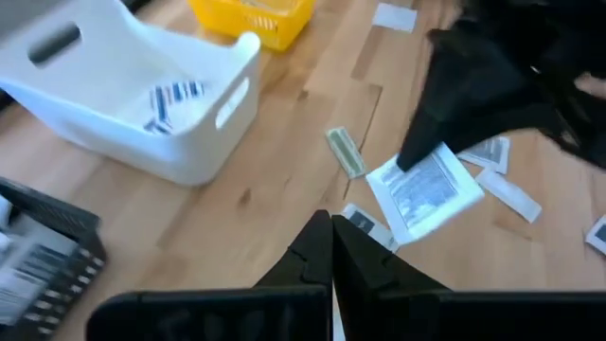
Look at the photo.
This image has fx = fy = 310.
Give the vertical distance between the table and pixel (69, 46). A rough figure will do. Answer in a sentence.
Pixel (69, 46) is 5 centimetres above the table.
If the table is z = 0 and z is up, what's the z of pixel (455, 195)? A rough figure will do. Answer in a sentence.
Measured up from the table, pixel (455, 195) is at 11 centimetres.
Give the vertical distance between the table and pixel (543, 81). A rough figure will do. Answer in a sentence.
Relative to the table, the height of pixel (543, 81) is 14 centimetres.
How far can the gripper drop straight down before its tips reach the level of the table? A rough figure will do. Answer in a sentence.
The fingertips are 14 centimetres off the table.
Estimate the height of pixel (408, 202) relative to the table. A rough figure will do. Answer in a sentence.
Relative to the table, the height of pixel (408, 202) is 9 centimetres.
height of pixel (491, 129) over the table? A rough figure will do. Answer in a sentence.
Relative to the table, the height of pixel (491, 129) is 12 centimetres.
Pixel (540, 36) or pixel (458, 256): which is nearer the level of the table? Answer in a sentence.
Of pixel (540, 36) and pixel (458, 256), pixel (458, 256) is lower.
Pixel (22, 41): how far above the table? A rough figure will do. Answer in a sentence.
Measured up from the table, pixel (22, 41) is at 8 centimetres.
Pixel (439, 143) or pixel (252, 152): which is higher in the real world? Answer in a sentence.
The one that's higher is pixel (439, 143).
